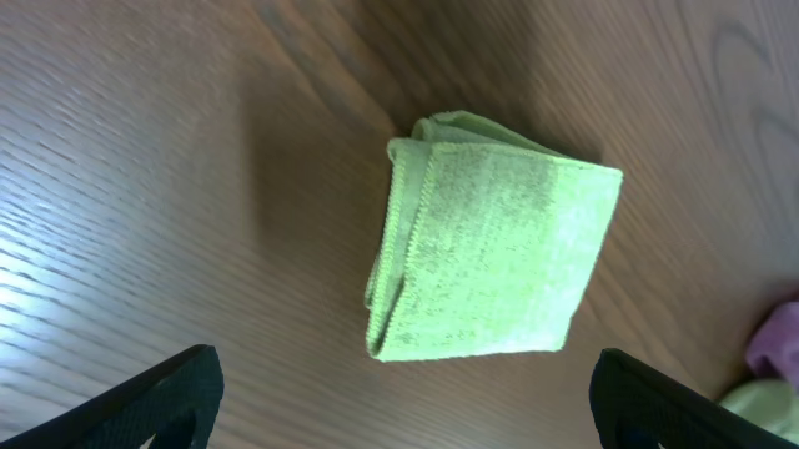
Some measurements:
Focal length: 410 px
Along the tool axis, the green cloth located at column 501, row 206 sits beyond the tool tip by 11.9 cm.
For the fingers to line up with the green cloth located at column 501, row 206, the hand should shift 5.1 cm to the right.
